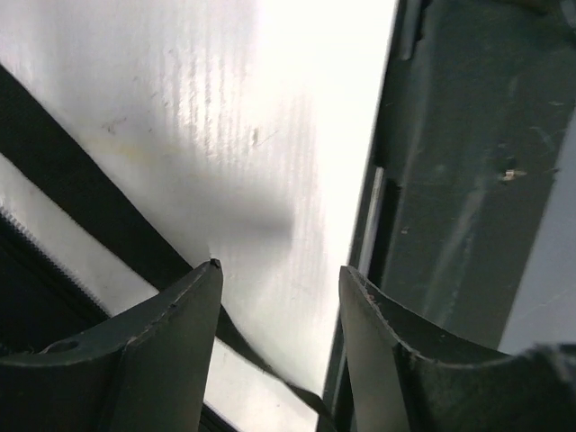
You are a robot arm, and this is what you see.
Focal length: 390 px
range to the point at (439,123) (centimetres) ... 19.3
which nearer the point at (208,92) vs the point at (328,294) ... point at (208,92)
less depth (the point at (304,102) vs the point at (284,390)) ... point at (304,102)
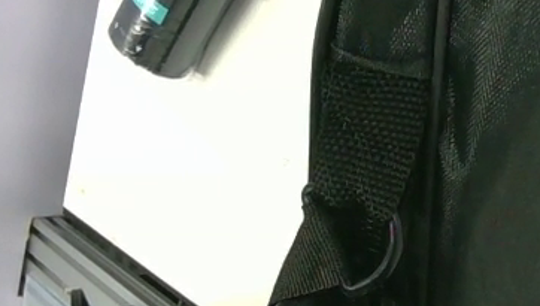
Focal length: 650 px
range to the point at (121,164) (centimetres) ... 60.0
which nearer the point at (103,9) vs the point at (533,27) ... point at (533,27)
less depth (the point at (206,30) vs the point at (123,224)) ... point at (206,30)
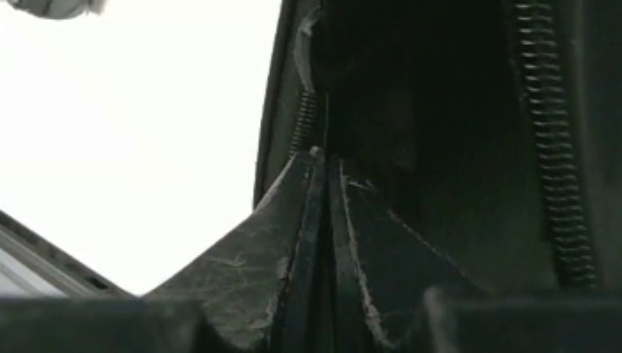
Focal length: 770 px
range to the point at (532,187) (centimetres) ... 14.3
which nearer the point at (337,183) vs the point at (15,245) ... point at (337,183)
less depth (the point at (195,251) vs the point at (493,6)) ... point at (493,6)
